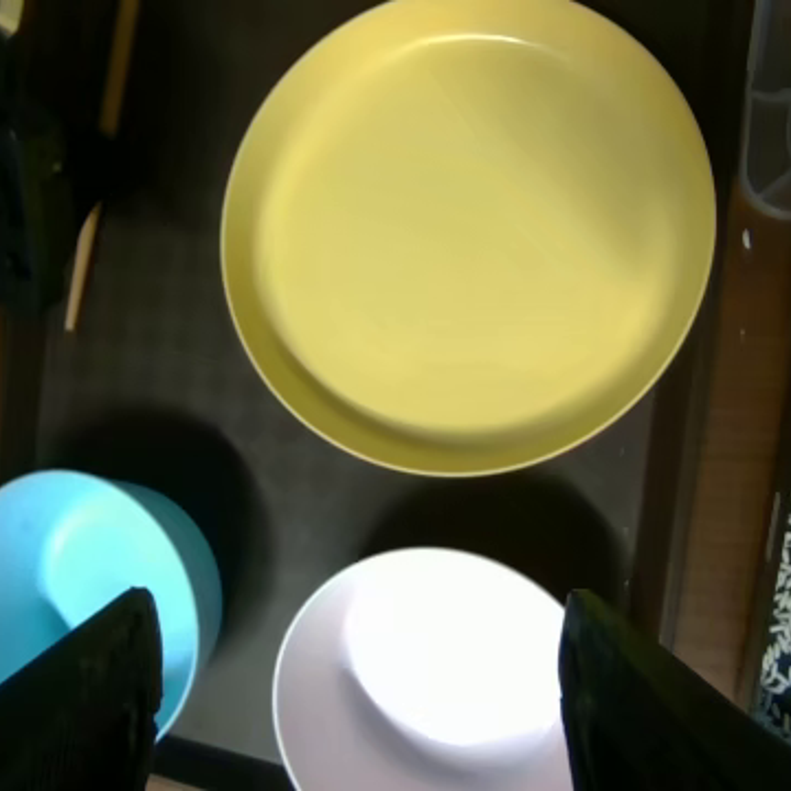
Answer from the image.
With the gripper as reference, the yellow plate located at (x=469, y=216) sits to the right.
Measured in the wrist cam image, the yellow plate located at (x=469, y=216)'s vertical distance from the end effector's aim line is 1.7 cm up.
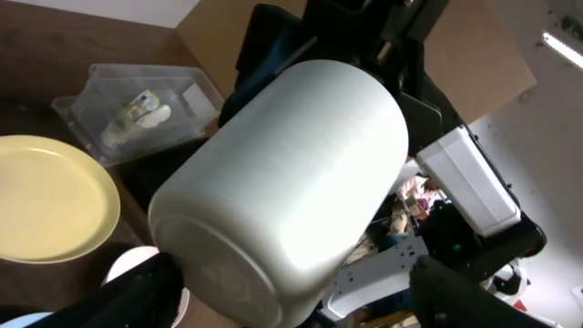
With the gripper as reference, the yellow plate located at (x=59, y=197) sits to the left.
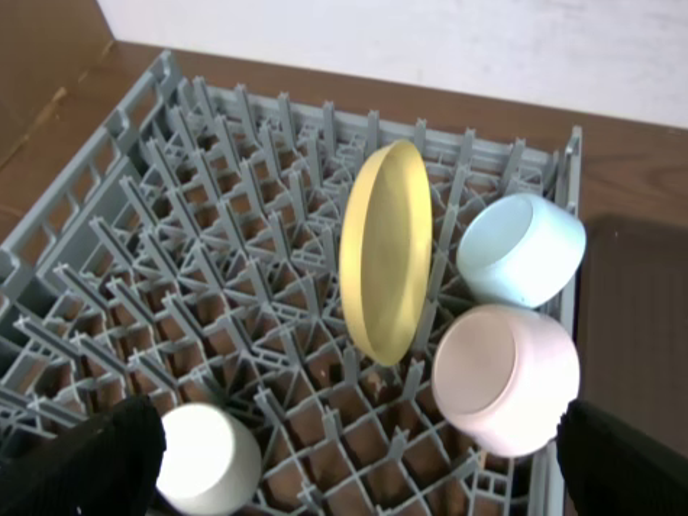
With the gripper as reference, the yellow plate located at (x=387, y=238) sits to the right.
